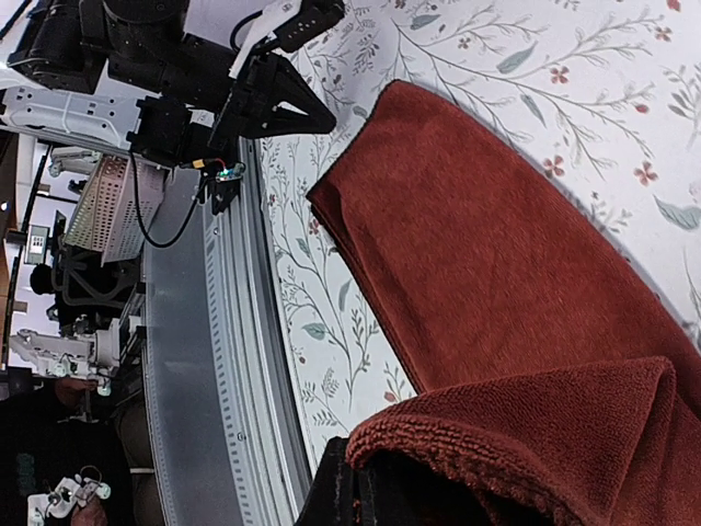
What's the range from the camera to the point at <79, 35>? 19.3 cm
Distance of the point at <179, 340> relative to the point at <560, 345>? 57.4 cm
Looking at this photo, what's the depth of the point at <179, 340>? 57.3 cm
